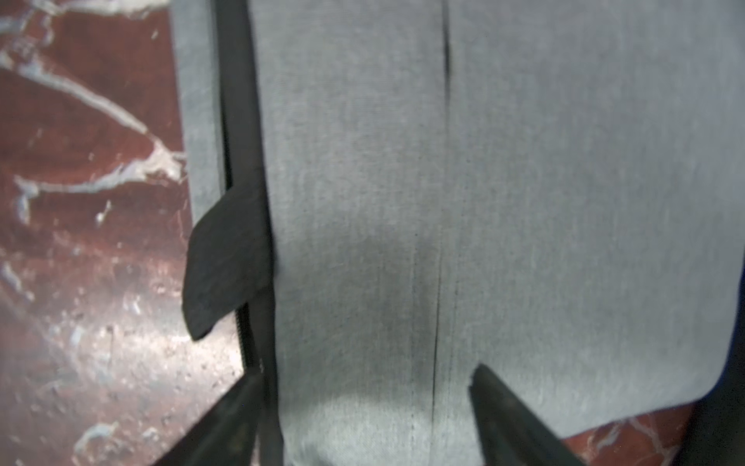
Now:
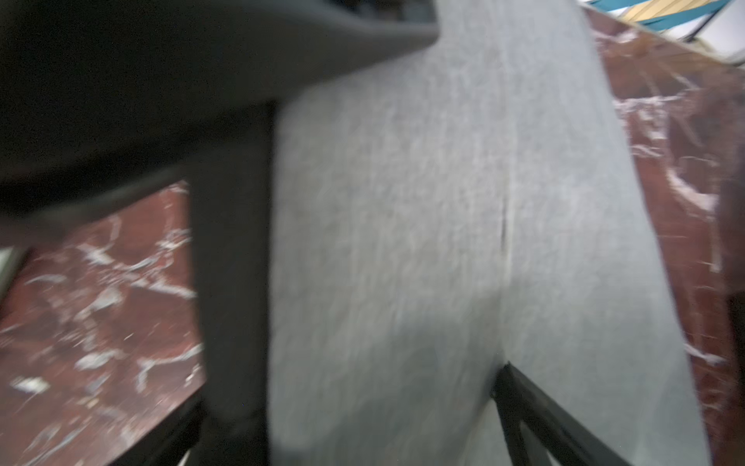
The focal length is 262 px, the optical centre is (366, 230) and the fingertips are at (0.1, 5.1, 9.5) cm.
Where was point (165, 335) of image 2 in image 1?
[56, 152]
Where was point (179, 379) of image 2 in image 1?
[84, 216]
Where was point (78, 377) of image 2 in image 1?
out of view
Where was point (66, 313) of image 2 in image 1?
out of view
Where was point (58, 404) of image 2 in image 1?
out of view
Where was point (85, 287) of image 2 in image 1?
out of view
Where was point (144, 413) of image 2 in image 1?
[33, 251]
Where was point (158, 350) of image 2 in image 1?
[46, 171]
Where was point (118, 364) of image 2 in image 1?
out of view
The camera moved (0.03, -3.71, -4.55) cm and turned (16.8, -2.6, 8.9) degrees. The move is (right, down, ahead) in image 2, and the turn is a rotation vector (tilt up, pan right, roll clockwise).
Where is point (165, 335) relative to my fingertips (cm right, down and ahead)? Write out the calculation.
Same point in image 1: (56, 152)
Lens distortion: small
Without the rotation = (56, 152) rotated by (-16.8, 2.6, -8.9) degrees = (86, 277)
Shift in x = 86 − 165 = -79 px
Pixels from centre = 86 − 366 = -280 px
Depth = (focal length × move right − pixels from centre × move ahead) ÷ shift = (262 × 0.03 − (-280) × (-4.55)) ÷ (-79) = (7.86 − 1274) ÷ (-79) = -1266.14 ÷ (-79) = 16.0 cm
Right of the camera ≈ -12.3 cm
Down from the camera ≈ 6.0 cm
Offset = (right, down, depth) − fingertips = (-12.3, 6.0, 16.0) − (0.1, 5.1, 9.5) = (-12.4, 0.9, 6.5) cm
Is that point where the fingertips would close? no
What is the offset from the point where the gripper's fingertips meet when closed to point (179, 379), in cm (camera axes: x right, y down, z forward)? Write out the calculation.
Same point in image 1: (84, 216)
Lens distortion: small
Without the rotation = (84, 216) rotated by (-16.8, 2.6, -8.9) degrees = (102, 337)
Shift in x = 102 − 179 = -77 px
Pixels from centre = 102 − 366 = -264 px
Depth = (focal length × move right − pixels from centre × move ahead) ÷ shift = (262 × 0.03 − (-264) × (-4.55)) ÷ (-77) = (7.86 − 1201.2) ÷ (-77) = -1193.34 ÷ (-77) = 15.5 cm
Right of the camera ≈ -11.1 cm
Down from the camera ≈ 8.3 cm
Offset = (right, down, depth) − fingertips = (-11.1, 8.3, 15.5) − (0.1, 5.1, 9.5) = (-11.2, 3.2, 6.0) cm
Is that point where the fingertips would close? no
